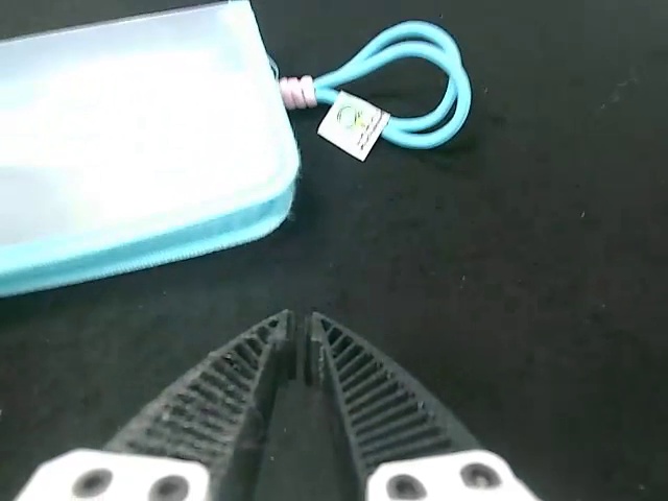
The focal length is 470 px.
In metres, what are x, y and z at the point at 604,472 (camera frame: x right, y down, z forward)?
(0.100, 0.082, 0.170)

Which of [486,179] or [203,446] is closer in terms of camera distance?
[203,446]

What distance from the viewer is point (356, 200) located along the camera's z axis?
22.0cm

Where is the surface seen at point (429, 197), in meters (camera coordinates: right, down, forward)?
(0.048, -0.022, 0.223)

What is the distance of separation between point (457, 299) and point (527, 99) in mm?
127

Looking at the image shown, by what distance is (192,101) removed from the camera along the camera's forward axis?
0.243 m

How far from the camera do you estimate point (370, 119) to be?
0.790ft

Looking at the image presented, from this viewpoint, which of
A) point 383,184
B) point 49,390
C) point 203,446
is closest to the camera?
point 203,446

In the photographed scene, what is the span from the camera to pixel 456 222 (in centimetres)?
21.7

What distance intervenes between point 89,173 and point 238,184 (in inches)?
2.68

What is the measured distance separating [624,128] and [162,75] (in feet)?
0.799

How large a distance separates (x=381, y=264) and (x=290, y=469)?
3.45 inches

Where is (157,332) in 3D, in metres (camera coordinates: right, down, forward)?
(-0.067, 0.034, 0.186)

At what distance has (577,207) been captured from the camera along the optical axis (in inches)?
8.81

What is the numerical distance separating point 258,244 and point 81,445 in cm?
9.9

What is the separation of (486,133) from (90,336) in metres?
0.206

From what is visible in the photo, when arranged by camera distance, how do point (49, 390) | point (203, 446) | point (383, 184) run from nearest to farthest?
point (203, 446) → point (49, 390) → point (383, 184)

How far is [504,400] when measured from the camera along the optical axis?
0.180 meters

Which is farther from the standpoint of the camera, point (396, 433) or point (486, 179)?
point (486, 179)

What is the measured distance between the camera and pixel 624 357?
0.624 ft

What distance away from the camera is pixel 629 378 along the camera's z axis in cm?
18.6

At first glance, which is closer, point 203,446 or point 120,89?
point 203,446

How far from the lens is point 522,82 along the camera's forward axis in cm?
26.1
